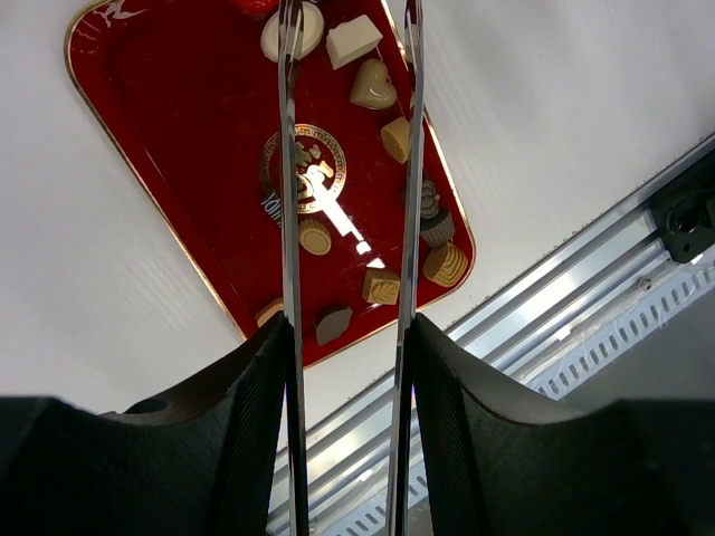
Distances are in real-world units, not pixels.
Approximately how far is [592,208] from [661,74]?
0.337ft

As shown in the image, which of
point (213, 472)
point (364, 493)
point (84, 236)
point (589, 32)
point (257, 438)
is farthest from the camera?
point (364, 493)

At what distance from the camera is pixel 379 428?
360 mm

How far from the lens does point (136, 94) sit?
0.246 meters

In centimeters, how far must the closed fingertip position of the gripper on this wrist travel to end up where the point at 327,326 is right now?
15.9

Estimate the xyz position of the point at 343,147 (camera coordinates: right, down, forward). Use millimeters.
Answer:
(-10, -78, 279)

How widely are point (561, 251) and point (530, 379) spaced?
0.373 ft

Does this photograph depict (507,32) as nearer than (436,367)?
No

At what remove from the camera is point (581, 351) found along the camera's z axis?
1.237 feet

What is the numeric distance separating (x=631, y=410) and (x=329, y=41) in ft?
0.819

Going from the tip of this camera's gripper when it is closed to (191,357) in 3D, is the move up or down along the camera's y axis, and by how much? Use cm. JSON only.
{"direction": "down", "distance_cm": 4.3}

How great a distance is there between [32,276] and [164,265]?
0.253 ft

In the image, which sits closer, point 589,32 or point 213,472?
point 213,472

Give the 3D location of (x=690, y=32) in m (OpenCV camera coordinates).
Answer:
(0.233, -0.166, 0.305)

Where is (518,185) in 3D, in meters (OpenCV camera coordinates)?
(0.116, -0.061, 0.316)

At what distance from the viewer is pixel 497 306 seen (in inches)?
13.63

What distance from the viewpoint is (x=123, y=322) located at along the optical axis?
28.8cm

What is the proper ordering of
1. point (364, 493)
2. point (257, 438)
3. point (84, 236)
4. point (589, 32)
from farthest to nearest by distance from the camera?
point (364, 493) → point (589, 32) → point (84, 236) → point (257, 438)

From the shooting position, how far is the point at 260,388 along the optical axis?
9.2 centimetres

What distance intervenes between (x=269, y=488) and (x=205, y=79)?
228mm

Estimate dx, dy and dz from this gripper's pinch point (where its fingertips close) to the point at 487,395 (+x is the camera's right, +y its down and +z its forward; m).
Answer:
(0.027, 0.004, -0.070)

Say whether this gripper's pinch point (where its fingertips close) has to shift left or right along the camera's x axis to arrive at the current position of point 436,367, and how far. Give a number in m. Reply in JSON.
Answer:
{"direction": "right", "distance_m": 0.021}

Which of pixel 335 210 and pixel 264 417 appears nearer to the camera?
pixel 264 417

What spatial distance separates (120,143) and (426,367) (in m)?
0.216

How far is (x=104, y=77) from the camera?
0.772ft

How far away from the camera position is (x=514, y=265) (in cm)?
33.7

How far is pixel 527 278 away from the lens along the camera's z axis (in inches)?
13.53
